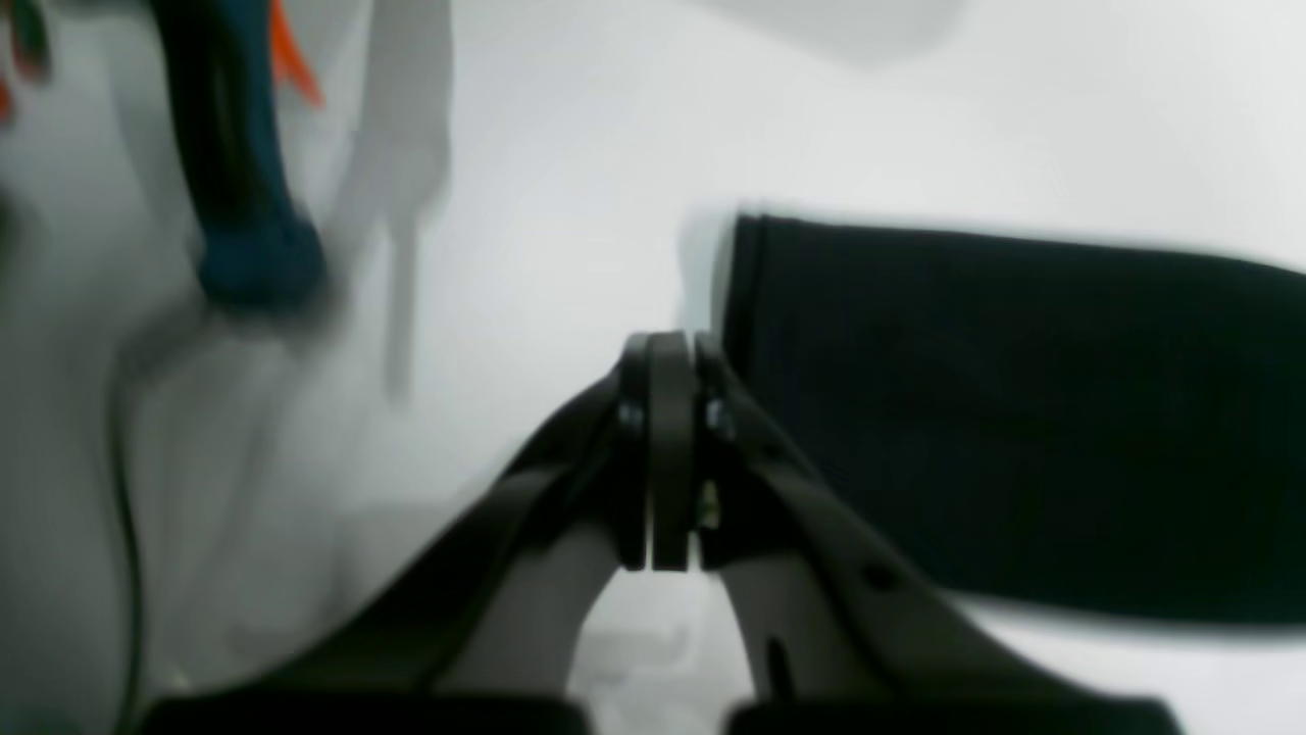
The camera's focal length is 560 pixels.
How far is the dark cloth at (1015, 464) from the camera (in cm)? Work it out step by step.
True size ≈ 14.7 cm
Opposite edges: (1003, 596), (1036, 241)
Size in pixels = √((1036 - 1003)² + (596 - 241)²) = 357 px
Distance from the camera = focal length × true size / size in pixels = 560 × 14.7 / 357 = 23.1 cm
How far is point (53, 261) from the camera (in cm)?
26.8
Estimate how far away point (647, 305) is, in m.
0.244
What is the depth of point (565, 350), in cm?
24.6
